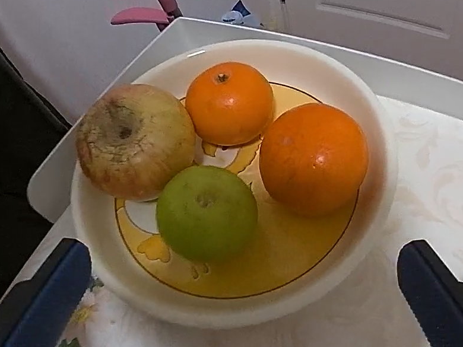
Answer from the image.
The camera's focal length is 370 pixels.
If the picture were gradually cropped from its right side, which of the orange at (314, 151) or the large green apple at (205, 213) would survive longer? the large green apple
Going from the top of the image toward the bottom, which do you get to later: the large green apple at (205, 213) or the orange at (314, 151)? the large green apple
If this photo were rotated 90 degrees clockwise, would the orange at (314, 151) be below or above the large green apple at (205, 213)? below
